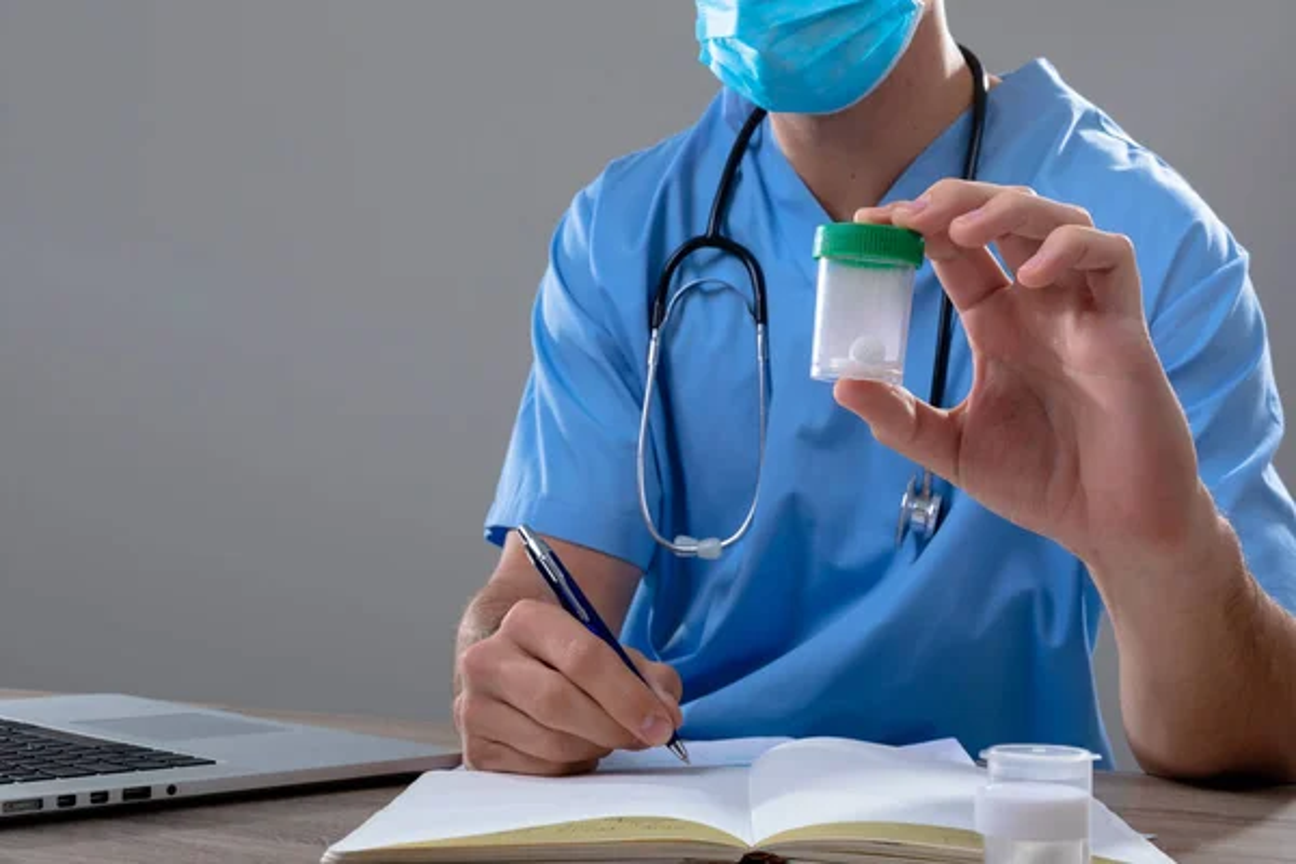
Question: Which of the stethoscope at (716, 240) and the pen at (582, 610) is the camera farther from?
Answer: stethoscope

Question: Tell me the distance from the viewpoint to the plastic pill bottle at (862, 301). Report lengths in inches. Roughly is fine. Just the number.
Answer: 43

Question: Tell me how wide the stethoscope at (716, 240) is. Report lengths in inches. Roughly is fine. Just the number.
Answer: 7

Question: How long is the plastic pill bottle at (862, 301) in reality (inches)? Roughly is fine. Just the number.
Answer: 3

